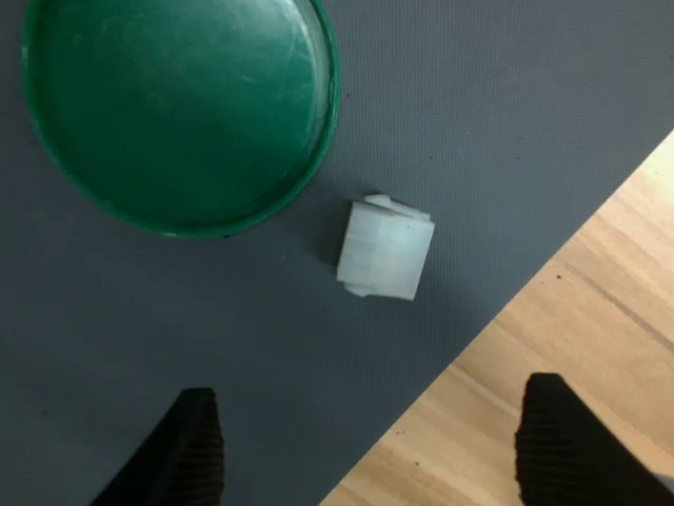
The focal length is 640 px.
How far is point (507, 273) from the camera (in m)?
0.20
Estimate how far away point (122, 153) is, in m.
0.19
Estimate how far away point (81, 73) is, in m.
0.19
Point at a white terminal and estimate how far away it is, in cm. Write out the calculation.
Pixel: (390, 234)
Edges: (374, 294), (396, 203)
Span in the image = √((396 - 374)² + (294 - 203)²) = 94 px
Actual span ≈ 2.8 cm
Distance from the camera = focal length · actual span / span in the image = 640 · 2.8 / 94 = 19.1 cm
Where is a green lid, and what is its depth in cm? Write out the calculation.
Pixel: (187, 111)
Edges: (34, 118), (335, 118)
Span in the image = 335 - 34 = 301 px
Actual span ≈ 8.8 cm
Distance from the camera = focal length · actual span / span in the image = 640 · 8.8 / 301 = 18.7 cm
